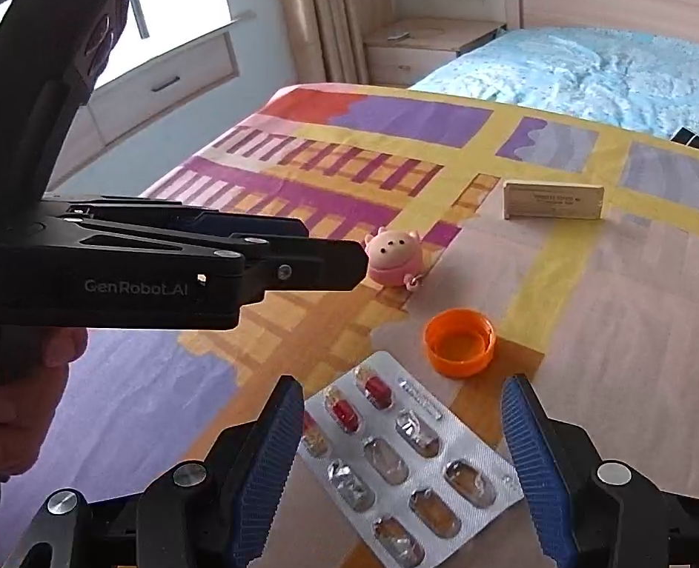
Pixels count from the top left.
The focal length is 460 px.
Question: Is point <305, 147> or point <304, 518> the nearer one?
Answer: Point <304, 518>.

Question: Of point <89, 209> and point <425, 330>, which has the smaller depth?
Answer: Point <89, 209>.

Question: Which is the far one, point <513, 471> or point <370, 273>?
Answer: Point <370, 273>.

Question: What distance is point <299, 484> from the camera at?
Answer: 16.7 cm.

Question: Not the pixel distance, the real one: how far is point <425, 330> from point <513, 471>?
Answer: 6.9 cm.

